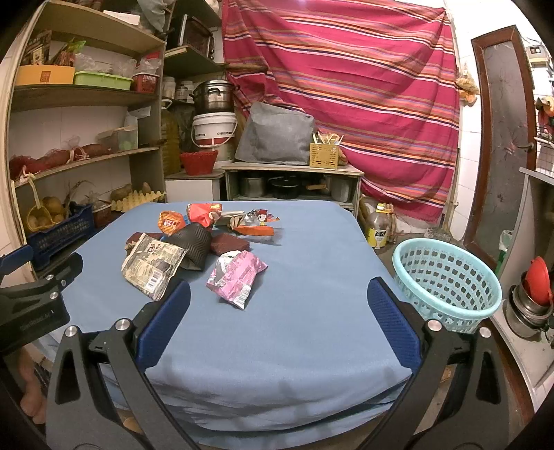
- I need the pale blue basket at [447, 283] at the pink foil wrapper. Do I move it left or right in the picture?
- left
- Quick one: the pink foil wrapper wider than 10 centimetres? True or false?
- false
